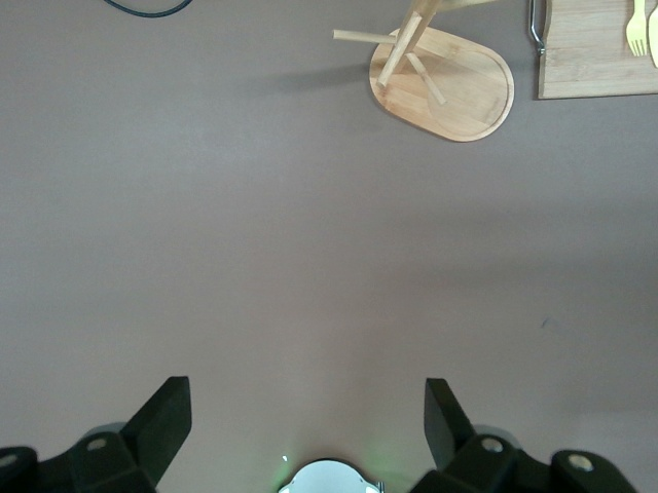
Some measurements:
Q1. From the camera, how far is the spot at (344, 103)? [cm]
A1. around 60.5 cm

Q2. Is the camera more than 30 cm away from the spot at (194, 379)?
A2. yes

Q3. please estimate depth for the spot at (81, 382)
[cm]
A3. around 71.7 cm

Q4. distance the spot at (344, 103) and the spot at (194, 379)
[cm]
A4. around 53.6 cm

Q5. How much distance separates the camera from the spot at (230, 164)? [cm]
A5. around 62.9 cm

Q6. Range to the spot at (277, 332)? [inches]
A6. around 27.0 in

